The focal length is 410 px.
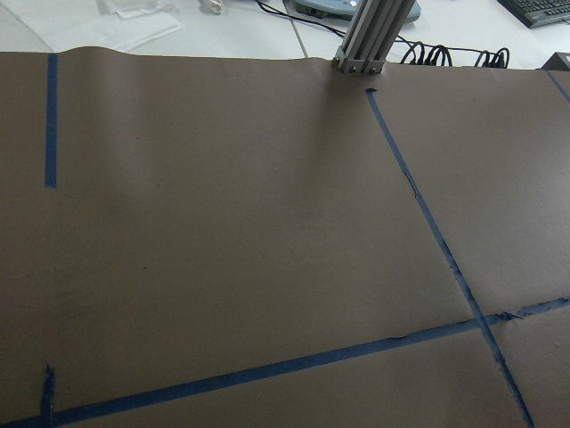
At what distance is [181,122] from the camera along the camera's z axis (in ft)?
1.563

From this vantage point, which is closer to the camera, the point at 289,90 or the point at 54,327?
the point at 54,327

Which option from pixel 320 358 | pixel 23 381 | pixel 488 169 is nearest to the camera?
pixel 23 381

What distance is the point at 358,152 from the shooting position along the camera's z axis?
521mm

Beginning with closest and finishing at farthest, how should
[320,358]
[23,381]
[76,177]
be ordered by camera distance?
[23,381]
[320,358]
[76,177]

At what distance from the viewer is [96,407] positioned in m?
0.310

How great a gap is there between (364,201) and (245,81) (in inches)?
8.69

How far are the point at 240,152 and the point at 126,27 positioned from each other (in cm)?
38.9

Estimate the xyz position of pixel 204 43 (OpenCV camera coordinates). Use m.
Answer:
(-0.141, -0.300, 0.718)

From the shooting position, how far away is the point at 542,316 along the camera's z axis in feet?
1.495

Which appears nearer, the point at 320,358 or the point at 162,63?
the point at 320,358

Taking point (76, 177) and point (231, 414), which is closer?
point (231, 414)

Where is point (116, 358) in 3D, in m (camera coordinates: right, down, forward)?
(-0.135, 0.114, 0.331)

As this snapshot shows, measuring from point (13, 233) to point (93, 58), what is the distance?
0.242 metres

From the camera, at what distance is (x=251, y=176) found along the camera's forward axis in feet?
1.508

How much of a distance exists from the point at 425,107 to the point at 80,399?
549mm

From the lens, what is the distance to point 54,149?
0.417m

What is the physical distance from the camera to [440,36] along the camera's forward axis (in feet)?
3.035

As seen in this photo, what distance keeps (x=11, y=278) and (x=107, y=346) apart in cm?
10.0

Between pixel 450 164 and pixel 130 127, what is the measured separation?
402mm

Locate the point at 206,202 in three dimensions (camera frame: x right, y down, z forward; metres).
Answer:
(-0.082, -0.014, 0.428)

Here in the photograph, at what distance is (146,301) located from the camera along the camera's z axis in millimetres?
360

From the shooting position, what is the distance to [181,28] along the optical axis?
0.724 meters
